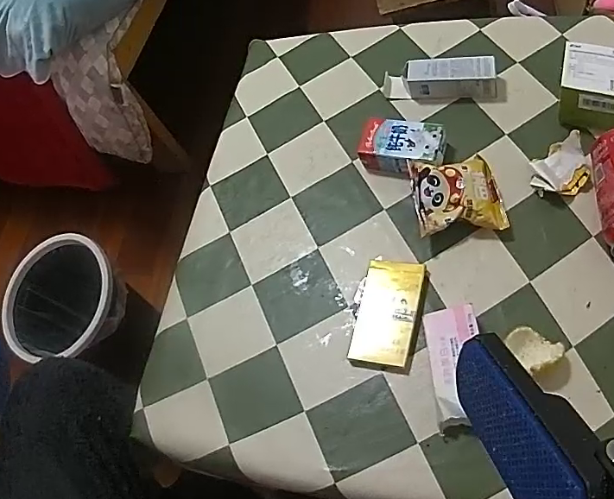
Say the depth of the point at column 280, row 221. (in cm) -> 56.5 centimetres.
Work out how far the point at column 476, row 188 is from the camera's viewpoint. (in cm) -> 47.1 centimetres.
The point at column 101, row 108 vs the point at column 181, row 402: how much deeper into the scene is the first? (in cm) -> 41.8 centimetres.
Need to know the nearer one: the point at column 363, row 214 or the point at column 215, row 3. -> The point at column 363, row 214.
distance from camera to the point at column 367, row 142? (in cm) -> 53.8 centimetres.
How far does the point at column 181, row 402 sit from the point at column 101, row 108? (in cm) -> 64.7 centimetres.
